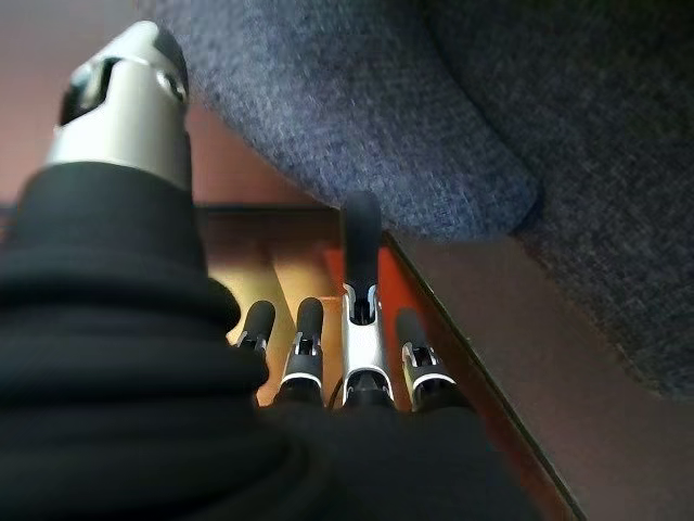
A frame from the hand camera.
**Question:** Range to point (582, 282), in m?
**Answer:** 0.314 m

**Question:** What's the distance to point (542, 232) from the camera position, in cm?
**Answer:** 33.7 cm

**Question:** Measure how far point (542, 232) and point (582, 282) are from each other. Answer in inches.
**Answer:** 2.2 in

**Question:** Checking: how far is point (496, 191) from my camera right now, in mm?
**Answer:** 320 mm

